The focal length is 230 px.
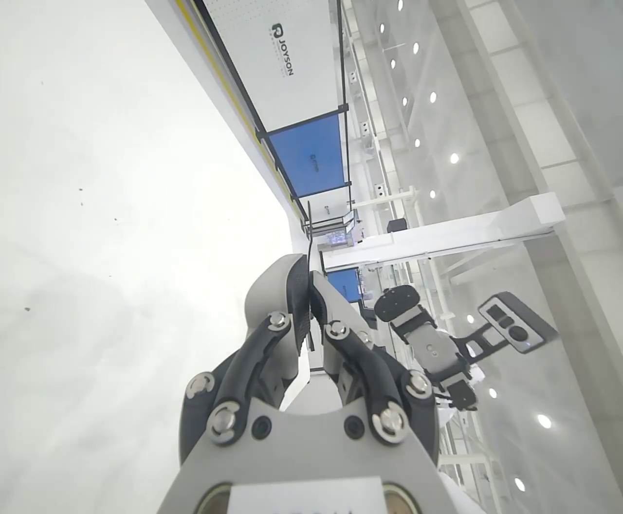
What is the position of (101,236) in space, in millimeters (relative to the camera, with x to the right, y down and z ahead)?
(-164, -27, 172)

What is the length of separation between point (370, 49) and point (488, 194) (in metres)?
4.556

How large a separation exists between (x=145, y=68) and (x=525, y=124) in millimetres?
4395

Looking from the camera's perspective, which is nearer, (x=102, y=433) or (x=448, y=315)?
(x=102, y=433)

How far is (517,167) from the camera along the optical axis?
3108 mm

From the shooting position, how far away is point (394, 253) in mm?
3978

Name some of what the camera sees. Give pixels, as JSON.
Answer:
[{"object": "zip tie", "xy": [310, 227]}]

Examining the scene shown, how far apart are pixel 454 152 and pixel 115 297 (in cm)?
530.4

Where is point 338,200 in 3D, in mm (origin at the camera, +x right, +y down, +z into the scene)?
(477, -1101, 3423)

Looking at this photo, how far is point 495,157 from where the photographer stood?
3.401m

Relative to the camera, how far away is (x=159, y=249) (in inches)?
8.91

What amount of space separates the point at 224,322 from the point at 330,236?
4.196 m

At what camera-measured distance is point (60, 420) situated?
126 millimetres

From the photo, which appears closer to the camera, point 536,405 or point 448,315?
point 536,405

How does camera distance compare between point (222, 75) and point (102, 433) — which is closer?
point (102, 433)

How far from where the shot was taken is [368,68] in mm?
5308

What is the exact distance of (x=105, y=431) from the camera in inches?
5.86

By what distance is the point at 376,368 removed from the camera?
7.3 cm
